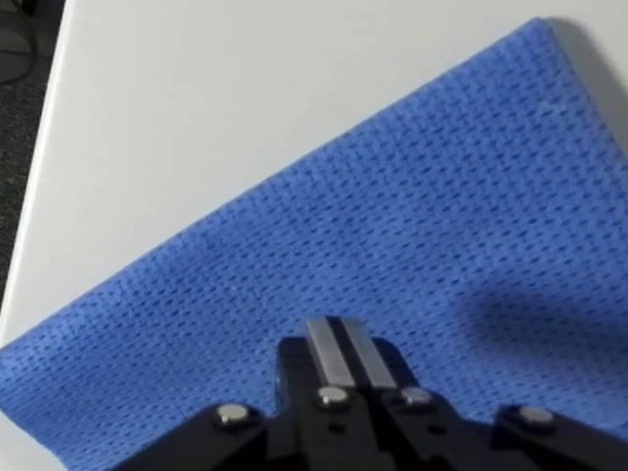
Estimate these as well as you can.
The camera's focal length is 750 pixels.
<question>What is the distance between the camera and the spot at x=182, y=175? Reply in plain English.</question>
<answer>Looks like 0.219 m.</answer>
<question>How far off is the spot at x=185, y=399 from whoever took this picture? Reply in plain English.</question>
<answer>I'd say 0.224 m.</answer>
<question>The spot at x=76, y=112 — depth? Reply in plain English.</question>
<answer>Its depth is about 0.216 m.</answer>
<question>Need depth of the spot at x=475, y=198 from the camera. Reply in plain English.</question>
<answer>It's roughly 0.206 m from the lens.</answer>
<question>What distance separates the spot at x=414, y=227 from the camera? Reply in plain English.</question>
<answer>I'd estimate 0.206 m.</answer>
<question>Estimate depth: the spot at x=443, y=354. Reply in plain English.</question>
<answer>I'd estimate 0.217 m.</answer>
